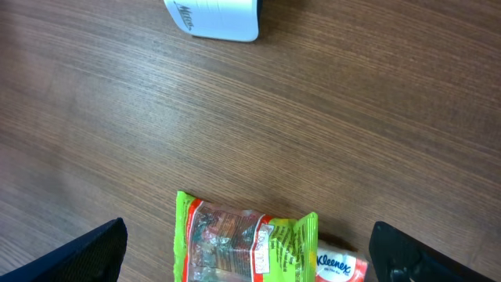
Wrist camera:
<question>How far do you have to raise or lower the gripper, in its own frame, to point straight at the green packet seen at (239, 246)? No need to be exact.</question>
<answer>4 in down.</answer>
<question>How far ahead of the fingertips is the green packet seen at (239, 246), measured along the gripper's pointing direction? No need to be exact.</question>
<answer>3 in forward.</answer>
